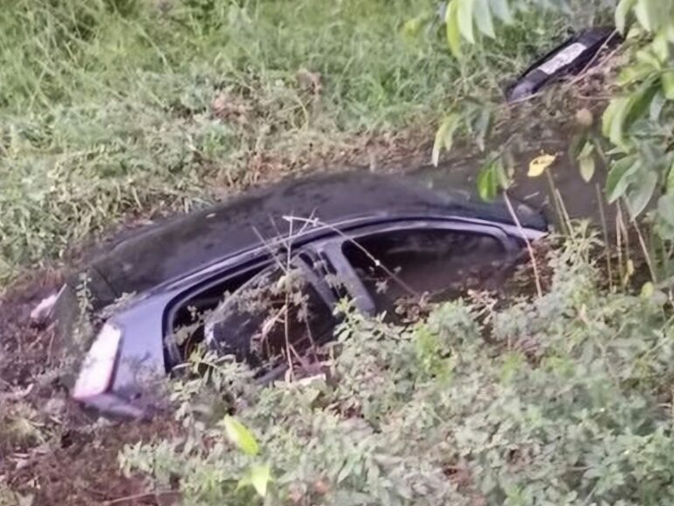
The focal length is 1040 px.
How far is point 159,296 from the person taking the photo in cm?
402

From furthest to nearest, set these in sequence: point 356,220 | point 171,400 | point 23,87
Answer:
1. point 23,87
2. point 356,220
3. point 171,400

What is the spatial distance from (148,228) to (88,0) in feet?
12.4

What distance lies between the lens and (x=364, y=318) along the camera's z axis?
3.12m

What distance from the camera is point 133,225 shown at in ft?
21.2

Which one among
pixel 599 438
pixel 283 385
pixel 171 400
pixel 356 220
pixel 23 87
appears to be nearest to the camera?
pixel 599 438

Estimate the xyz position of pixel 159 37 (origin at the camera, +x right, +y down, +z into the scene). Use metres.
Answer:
(-1.34, -1.63, 7.92)

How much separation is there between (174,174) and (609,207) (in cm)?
344

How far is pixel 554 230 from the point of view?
14.4ft

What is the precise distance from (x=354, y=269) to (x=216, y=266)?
1.80ft

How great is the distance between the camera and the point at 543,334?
299cm

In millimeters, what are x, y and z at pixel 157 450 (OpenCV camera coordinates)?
(-476, 523, 2775)

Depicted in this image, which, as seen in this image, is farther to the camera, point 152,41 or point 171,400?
point 152,41

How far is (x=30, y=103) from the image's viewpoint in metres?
7.47

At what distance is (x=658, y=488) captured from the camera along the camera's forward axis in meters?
2.23

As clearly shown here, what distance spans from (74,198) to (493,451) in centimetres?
470

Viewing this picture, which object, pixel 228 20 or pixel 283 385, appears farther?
pixel 228 20

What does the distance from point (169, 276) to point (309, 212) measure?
25.7 inches

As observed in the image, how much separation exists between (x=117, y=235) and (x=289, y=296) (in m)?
2.51

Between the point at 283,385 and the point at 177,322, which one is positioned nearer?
the point at 283,385

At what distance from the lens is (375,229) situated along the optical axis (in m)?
4.28

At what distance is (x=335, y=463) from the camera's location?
226cm

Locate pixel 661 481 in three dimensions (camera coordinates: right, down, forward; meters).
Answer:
(0.70, 0.49, 2.23)
